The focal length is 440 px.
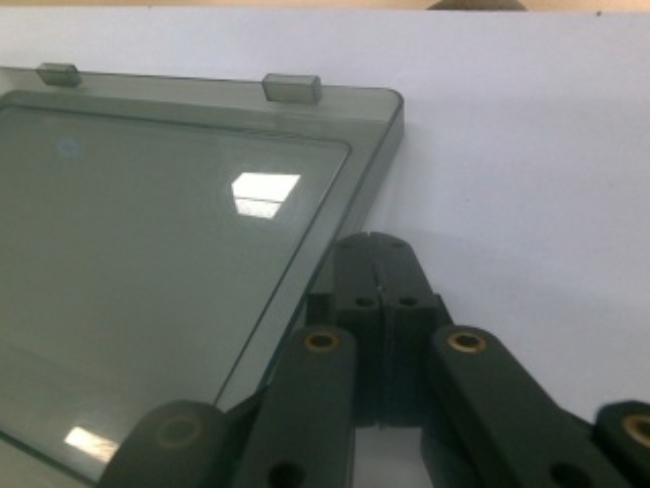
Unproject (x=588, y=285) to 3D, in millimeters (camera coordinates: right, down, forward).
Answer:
(62, 10, 103)

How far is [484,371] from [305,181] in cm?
9.3

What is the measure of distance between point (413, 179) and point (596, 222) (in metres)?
0.049

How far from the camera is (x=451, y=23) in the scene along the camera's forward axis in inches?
6.33

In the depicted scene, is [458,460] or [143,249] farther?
[143,249]

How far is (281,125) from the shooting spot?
0.167 metres

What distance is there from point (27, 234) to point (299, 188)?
107 mm

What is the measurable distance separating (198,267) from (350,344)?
0.230ft

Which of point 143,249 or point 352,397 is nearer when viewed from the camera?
point 352,397

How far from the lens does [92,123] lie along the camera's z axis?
0.199 meters

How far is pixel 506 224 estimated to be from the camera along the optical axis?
11.6 cm

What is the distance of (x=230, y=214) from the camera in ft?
0.474

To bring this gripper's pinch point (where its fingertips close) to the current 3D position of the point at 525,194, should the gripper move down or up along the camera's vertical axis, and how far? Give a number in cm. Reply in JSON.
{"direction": "up", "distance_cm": 2.0}

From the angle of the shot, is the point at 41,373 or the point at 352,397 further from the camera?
the point at 41,373

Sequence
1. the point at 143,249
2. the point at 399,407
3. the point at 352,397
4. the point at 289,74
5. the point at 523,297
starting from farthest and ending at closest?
the point at 289,74 → the point at 143,249 → the point at 523,297 → the point at 399,407 → the point at 352,397

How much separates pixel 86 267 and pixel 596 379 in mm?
146

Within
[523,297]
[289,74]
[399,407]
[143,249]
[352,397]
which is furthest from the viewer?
[289,74]

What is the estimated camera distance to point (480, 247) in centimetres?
11.4

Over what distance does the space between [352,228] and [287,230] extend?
2.5 centimetres

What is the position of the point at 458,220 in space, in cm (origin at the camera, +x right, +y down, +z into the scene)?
(3.6, -0.6, 12.0)

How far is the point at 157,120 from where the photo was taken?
0.618ft

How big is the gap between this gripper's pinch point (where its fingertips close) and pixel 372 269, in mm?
19

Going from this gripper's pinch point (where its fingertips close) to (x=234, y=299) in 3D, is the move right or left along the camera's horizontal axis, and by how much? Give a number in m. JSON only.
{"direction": "left", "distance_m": 0.033}

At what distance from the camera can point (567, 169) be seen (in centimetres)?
11.9

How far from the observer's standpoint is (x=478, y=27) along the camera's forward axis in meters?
0.156

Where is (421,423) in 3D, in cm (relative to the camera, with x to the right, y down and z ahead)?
(1.7, 3.2, 7.9)

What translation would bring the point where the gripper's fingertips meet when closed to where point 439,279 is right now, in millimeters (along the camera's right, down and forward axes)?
(19, 3, 0)
